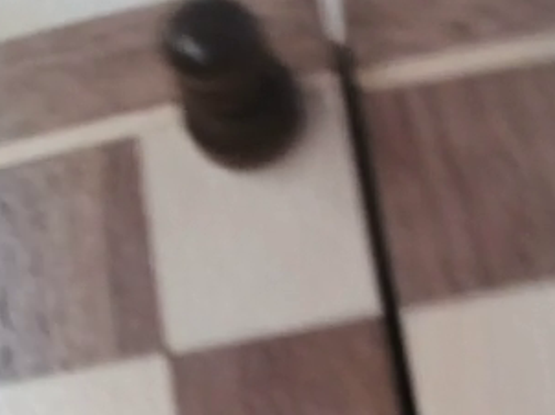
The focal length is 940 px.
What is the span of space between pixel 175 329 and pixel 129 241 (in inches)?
0.54

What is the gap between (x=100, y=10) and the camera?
16.5cm

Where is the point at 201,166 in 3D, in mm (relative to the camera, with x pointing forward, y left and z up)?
(124, 10, 5)

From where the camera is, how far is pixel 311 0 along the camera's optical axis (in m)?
0.130

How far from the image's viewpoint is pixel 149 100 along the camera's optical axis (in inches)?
5.06

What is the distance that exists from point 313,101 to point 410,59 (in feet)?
0.047

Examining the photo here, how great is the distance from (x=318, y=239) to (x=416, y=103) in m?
0.022

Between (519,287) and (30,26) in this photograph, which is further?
(30,26)

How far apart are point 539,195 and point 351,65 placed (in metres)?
0.031

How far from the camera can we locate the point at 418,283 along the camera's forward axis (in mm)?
116

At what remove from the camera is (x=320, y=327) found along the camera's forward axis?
116 mm

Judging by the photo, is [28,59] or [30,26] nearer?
[28,59]

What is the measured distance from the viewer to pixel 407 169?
120 mm

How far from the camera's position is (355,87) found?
0.129 metres

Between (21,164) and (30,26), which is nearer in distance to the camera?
(21,164)

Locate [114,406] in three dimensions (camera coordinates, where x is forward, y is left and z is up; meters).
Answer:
(0.116, 0.021, -0.025)

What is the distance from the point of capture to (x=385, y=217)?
11.9cm

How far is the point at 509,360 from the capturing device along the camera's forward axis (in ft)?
0.365

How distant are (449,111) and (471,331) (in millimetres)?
29

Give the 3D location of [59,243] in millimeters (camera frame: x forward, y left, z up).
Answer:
(124, 29, -5)

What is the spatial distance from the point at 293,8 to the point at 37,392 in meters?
0.063
